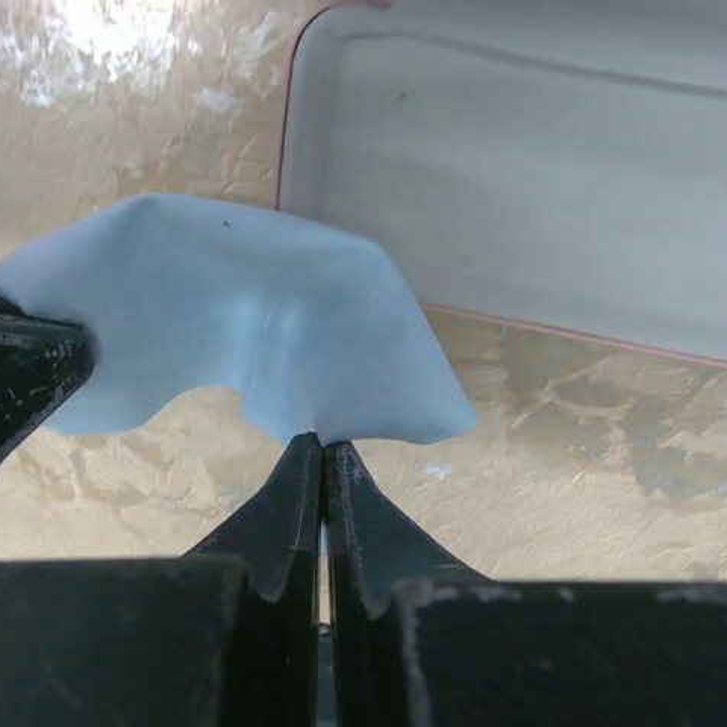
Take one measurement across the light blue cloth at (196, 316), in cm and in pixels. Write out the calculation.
Real size ≈ 8.4 cm
Edge pixels: (22, 309), (429, 326)
Size in the image = √((429 - 22)² + (326 - 309)²) = 407 px
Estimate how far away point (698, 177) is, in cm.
16.0
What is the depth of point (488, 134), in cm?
16.5
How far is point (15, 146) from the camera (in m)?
0.189
